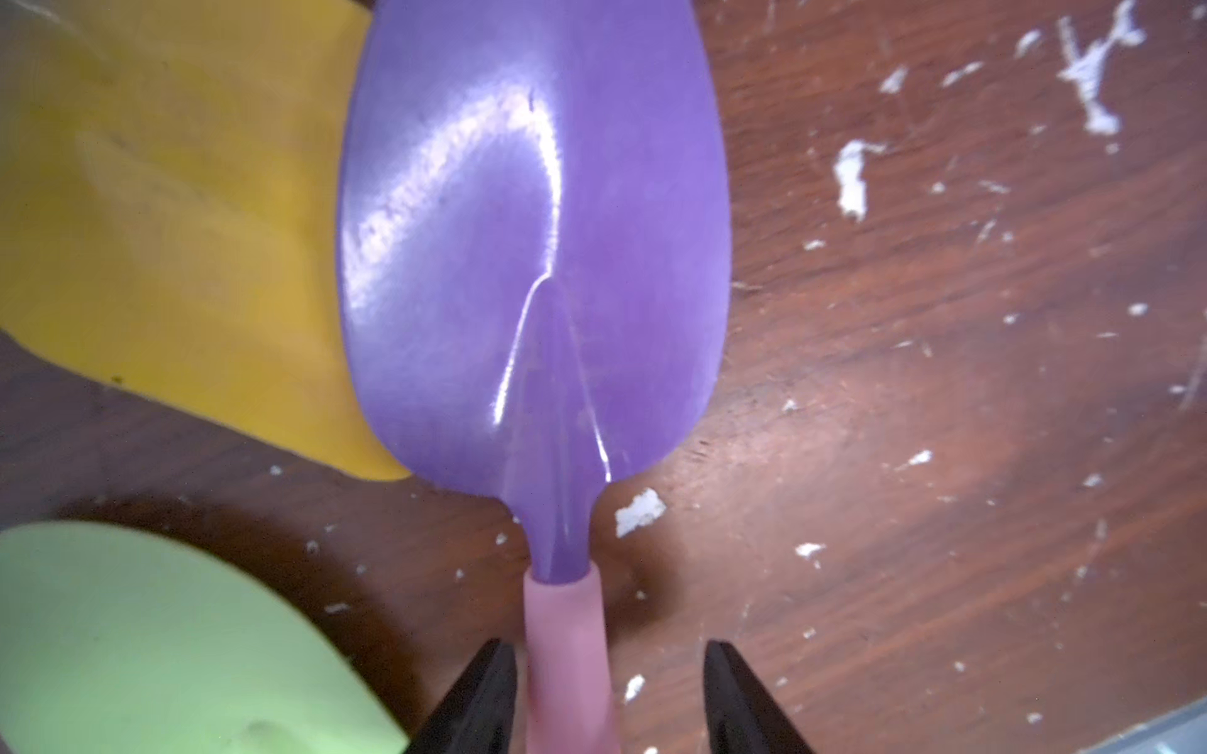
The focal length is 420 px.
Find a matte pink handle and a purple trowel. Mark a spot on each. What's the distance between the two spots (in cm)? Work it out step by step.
Matte pink handle: pixel (564, 651), depth ~ 8.9 cm
Purple trowel: pixel (535, 262), depth ~ 7.3 cm
Difference across the image ~ 7.1 cm
Depth difference = 8.9 - 7.3 = 1.6 cm
Distance = sqrt(difference across the image**2 + depth difference**2) = sqrt(7.1**2 + 1.6**2) = 7.3 cm
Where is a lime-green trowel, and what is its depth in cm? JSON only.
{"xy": [130, 639], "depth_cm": 9.0}
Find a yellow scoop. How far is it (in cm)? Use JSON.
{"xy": [177, 227], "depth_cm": 7.3}
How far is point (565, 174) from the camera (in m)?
0.069
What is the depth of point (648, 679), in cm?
11.3
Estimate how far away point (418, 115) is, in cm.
6.5
